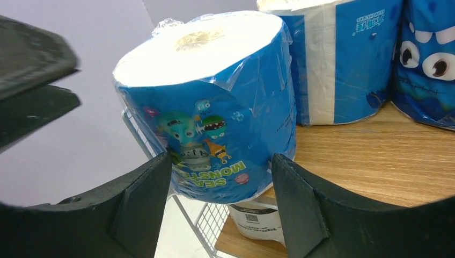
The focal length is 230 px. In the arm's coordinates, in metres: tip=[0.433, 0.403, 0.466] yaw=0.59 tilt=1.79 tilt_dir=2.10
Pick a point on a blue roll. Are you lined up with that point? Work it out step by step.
Blue roll: pixel (424, 91)
Where the gripper would land if lowered vertically: (221, 157)
Gap right in the image ≈ 0.148 m
Gap up in the image ≈ 0.042 m
Image right, in the arm's axes = (cos(yaw), sin(yaw)) = (cos(0.59), sin(0.59)) = (0.831, 0.556)
Image up, in the arm's axes = (-sin(yaw), cos(yaw)) = (-0.556, 0.831)
Move = gap right · image right + gap up · image up = 0.148 · (0.831, 0.556) + 0.042 · (-0.556, 0.831) = (0.100, 0.117) m
Target = tip + move = (0.433, 0.403) + (0.100, 0.117) = (0.533, 0.520) m
Length of the move = √(0.100² + 0.117²) = 0.154 m
Lined up (within 0.02 m)? 0.154 ≥ 0.02, so no
